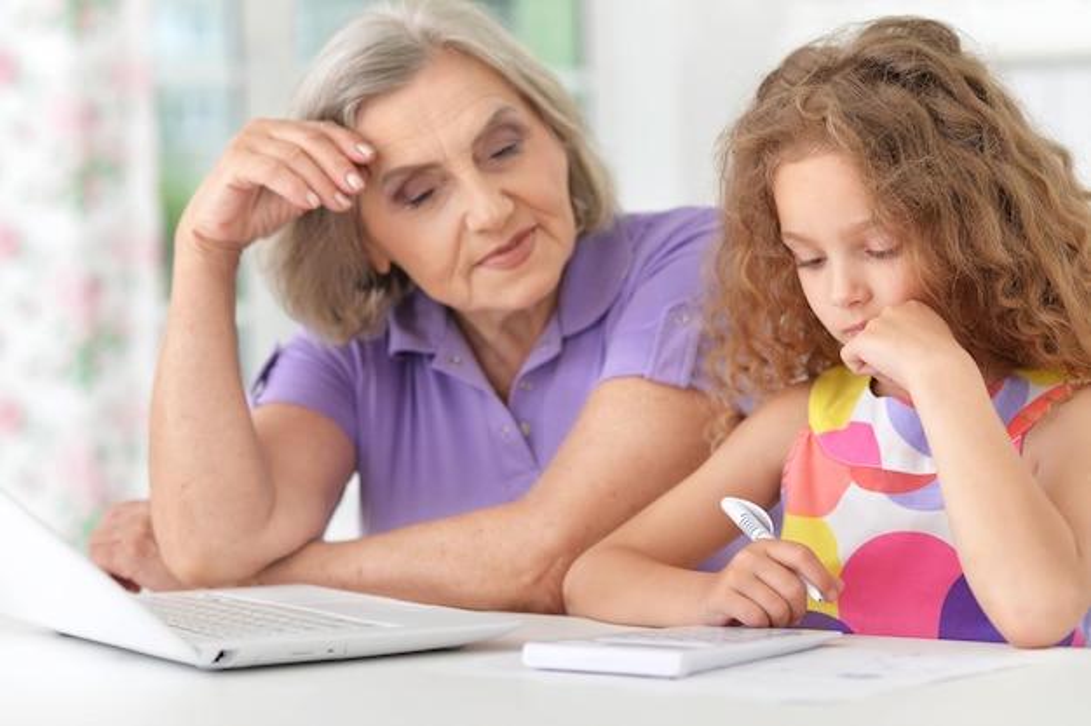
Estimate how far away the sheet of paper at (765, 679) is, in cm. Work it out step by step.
Edge pixels: (481, 676), (1031, 653)
Actual size ≈ 27.8 cm
Size in the image = sqrt((1031 - 481)^2 + (676 - 653)^2) = 550 px
Focal length ≈ 2800 px
Distance from the camera = focal length * actual size / size in the image = 2800 * 27.8 / 550 = 141.5 cm
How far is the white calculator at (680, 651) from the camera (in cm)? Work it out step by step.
Edge pixels: (524, 645), (827, 643)
Actual size ≈ 15.5 cm
Size in the image = sqrt((827 - 524)^2 + (645 - 643)^2) = 303 px
Distance from the camera = focal length * actual size / size in the image = 2800 * 15.5 / 303 = 143.2 cm
